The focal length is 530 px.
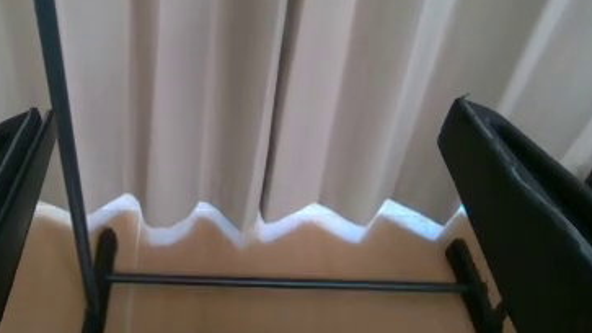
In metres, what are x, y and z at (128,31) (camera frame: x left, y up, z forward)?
(0.280, 0.225, 0.853)

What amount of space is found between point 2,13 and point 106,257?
1.738 ft

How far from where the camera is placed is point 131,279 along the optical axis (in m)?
1.06

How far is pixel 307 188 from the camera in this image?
1.18 m

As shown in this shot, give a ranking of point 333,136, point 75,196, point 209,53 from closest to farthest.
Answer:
point 75,196
point 209,53
point 333,136

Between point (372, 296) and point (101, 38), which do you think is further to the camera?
point (372, 296)

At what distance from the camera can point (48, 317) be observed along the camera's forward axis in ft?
3.21

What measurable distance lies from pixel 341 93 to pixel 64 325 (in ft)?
2.25

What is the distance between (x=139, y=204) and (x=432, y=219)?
0.66 m

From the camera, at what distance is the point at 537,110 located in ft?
3.70

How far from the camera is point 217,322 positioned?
104.1cm

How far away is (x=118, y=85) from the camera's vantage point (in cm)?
92.6

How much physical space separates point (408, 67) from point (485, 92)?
171mm

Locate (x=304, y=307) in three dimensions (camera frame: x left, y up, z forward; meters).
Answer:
(-0.011, -0.280, 1.098)

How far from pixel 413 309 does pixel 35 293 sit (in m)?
0.76

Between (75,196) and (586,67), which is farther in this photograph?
(586,67)

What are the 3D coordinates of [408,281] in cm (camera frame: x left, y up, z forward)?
(-22.6, -23.7, 117.5)

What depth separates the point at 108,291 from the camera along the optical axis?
3.409 ft

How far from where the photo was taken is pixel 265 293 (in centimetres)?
110.5

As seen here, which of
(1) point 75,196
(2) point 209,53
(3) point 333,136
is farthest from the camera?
(3) point 333,136

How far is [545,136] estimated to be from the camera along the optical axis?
1.15 metres

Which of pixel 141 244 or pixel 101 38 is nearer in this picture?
pixel 101 38

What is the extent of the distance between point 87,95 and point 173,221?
356 millimetres
